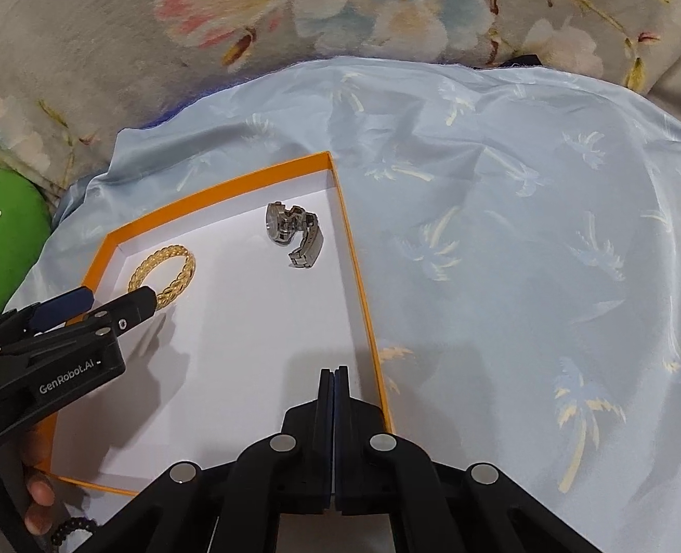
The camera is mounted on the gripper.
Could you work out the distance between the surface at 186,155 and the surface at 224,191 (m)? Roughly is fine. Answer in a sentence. I get 0.12 m.
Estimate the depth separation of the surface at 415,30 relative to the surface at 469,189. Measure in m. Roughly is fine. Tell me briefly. 0.08 m, approximately.
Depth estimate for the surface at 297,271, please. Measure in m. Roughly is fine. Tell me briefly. Close to 0.19 m.
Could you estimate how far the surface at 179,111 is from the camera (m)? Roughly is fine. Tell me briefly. Roughly 0.34 m from the viewpoint.
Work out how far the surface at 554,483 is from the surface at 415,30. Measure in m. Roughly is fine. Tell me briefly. Roughly 0.40 m.
